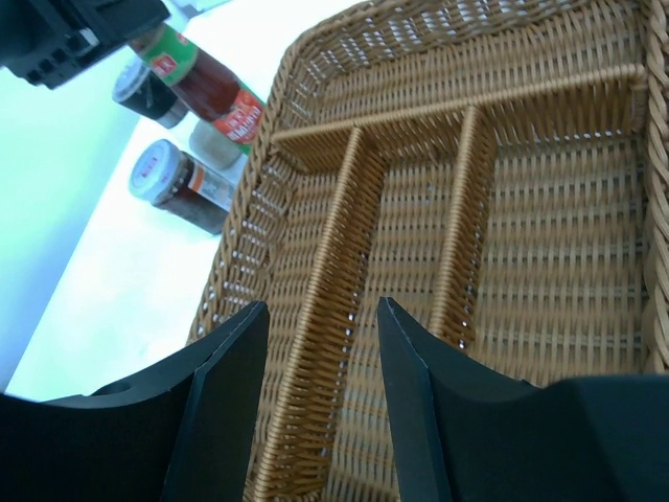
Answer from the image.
[request] left or right of the jaws: the brown wicker tray @ [456, 201]
Answer in a sentence.
[reply] In the photo, the brown wicker tray @ [456, 201] is found to the right of the gripper.
[request] How far forward until the jaws are level with the brown wicker tray @ [456, 201]? No need to be exact. Answer in a sentence.
[reply] The gripper's remaining advance to be level with the brown wicker tray @ [456, 201] is 87 mm.
